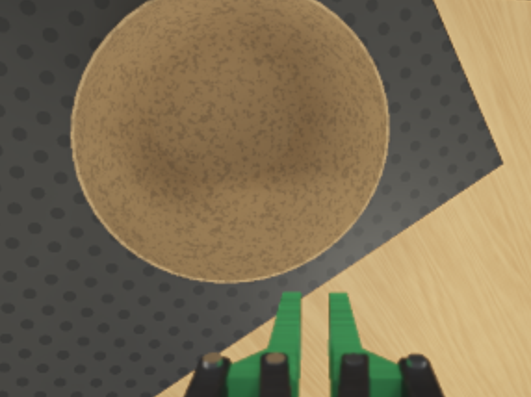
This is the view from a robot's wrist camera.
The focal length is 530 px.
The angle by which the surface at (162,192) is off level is 59 deg.
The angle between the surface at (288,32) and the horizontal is 59 deg.
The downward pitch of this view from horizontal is 65 deg.
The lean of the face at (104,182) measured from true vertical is 14 deg.
